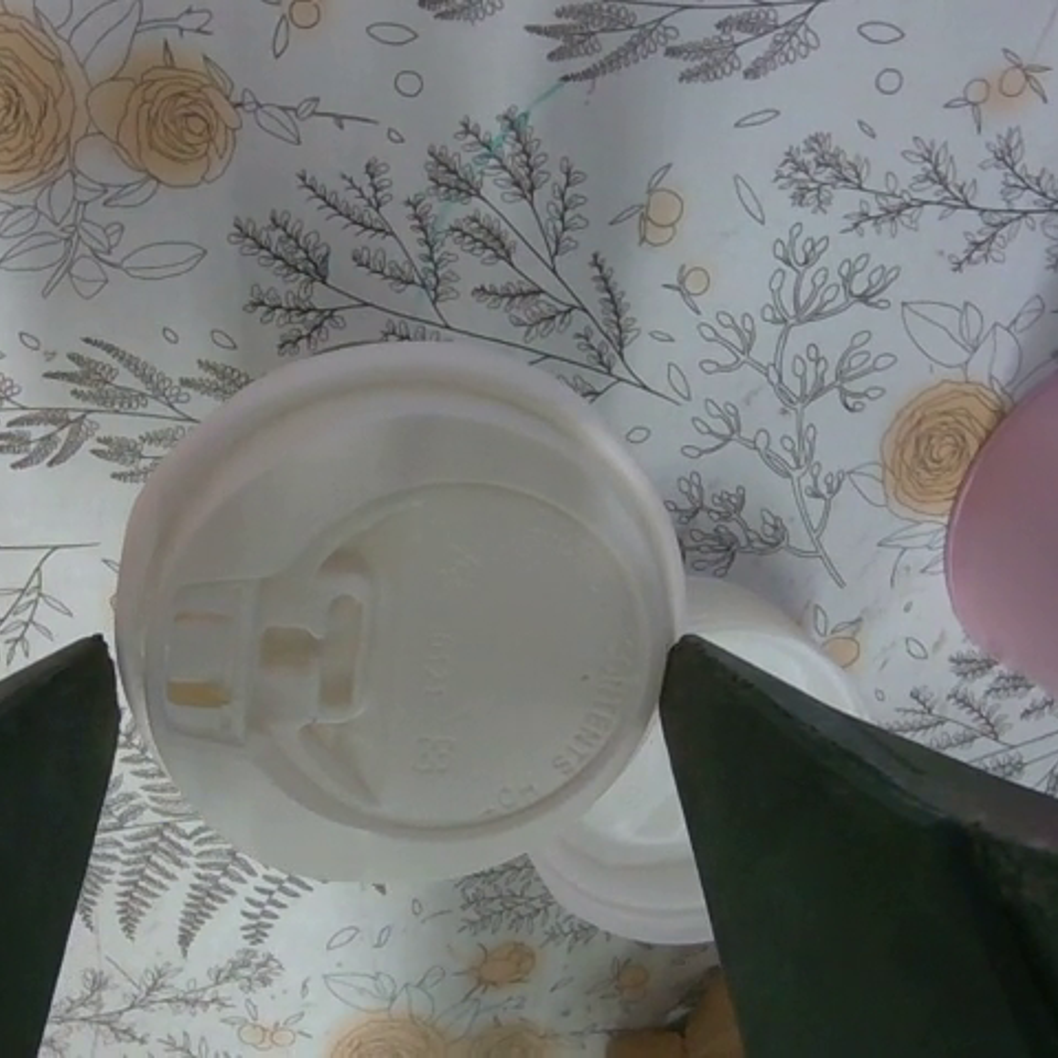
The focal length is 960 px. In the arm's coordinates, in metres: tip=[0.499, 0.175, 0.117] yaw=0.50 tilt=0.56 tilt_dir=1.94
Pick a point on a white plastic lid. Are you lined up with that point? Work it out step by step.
White plastic lid: pixel (400, 578)
Spot straight below the gripper: (387, 657)
Offset right in the picture ≈ 0.002 m
Offset up in the picture ≈ 0.017 m
Picture right, in the arm's axes = (cos(yaw), sin(yaw)) = (cos(0.50), sin(0.50)) = (0.878, 0.479)
Picture up, in the arm's axes = (-sin(yaw), cos(yaw)) = (-0.479, 0.878)
Move = offset right × picture right + offset up × picture up = 0.002 × (0.878, 0.479) + 0.017 × (-0.479, 0.878) = (-0.006, 0.016) m
New position = tip + move = (0.499, 0.175) + (-0.006, 0.016) = (0.493, 0.191) m
Distance to move = √((-0.006)² + 0.016²) = 0.017 m
Lined up (within 0.02 m)? 0.017 < 0.02, so yes
